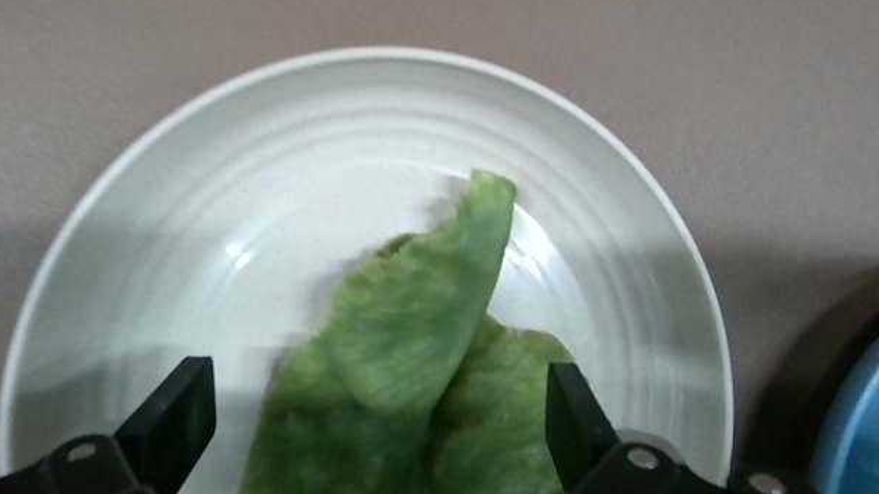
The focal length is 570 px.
1. Does reaching the lettuce at pixel (419, 402) mean moving the hand left or right?
Right
2. From where this photo was taken, how far away is the lettuce at pixel (419, 402)?
Approximately 0.157 m
